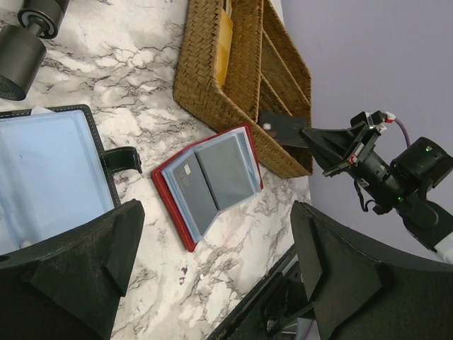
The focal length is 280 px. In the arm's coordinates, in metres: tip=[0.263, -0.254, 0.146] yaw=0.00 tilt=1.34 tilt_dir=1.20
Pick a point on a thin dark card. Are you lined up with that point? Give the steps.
Thin dark card: pixel (281, 129)
Where the gripper would land, going straight down: (79, 221)
Gap right in the image ≈ 0.271 m
Gap up in the image ≈ 0.165 m
Image right, in the arm's axes = (cos(yaw), sin(yaw)) = (cos(0.00), sin(0.00)) = (1.000, 0.000)
Image up, in the arm's axes = (-sin(yaw), cos(yaw)) = (0.000, 1.000)
Move = gap right * image right + gap up * image up = 0.271 * (1.000, 0.000) + 0.165 * (0.000, 1.000) = (0.271, 0.165) m
New position = tip + move = (0.263, -0.254) + (0.271, 0.165) = (0.534, -0.089) m
Distance to move = sqrt(0.271^2 + 0.165^2) = 0.317 m
Lined up (within 0.02 m)? 0.317 >= 0.02, so no
